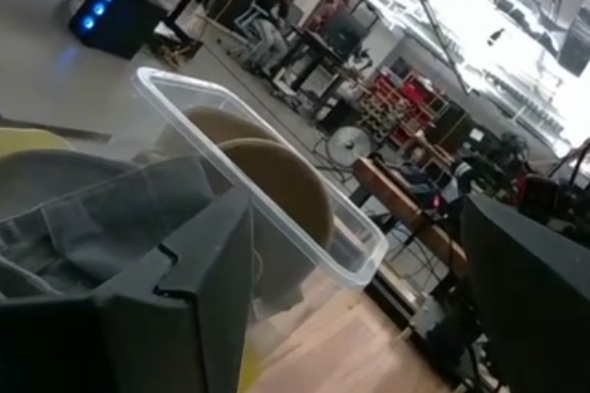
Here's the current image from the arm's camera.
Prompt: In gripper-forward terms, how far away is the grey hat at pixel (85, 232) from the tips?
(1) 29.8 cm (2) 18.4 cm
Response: (2) 18.4 cm

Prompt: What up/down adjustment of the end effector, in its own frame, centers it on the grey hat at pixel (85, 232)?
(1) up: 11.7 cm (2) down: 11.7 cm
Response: (2) down: 11.7 cm

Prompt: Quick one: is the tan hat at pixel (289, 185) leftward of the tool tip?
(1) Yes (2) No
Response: (1) Yes

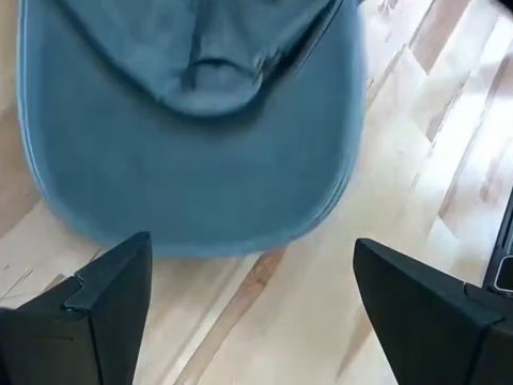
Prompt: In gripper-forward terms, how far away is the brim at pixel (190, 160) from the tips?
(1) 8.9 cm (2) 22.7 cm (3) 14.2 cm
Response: (1) 8.9 cm

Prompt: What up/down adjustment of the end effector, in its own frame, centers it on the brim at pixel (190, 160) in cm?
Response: up: 0.8 cm

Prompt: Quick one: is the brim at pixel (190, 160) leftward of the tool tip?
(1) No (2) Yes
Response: (2) Yes

